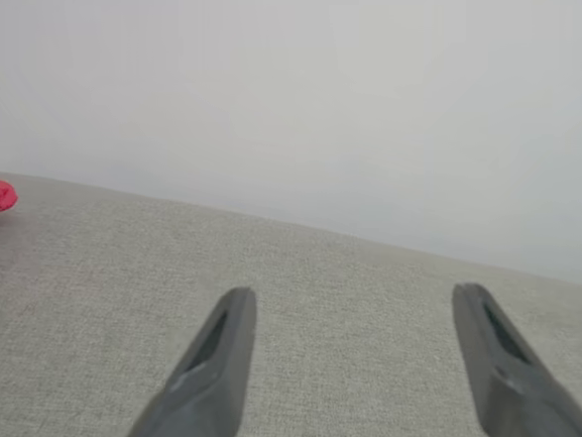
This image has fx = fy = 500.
camera to the spot at (508, 354) distance pls
(Unit: m)
Around 0.076 metres
Quick one: depth of the spot at (430, 16)? (Unit: m)
Around 0.505 metres
How far off is the spot at (562, 274) from whoever took this picture? (Unit: m)
Around 0.670 metres
For this image, determine the depth of the spot at (357, 289). (Unit: m)
Around 0.373 metres
How far is the spot at (430, 16) from the spot at (562, 274)? (Unit: m)
Around 0.416 metres
In terms of distance from the camera, does the spot at (558, 180) exceed the spot at (259, 389)? Return a boolean.
True
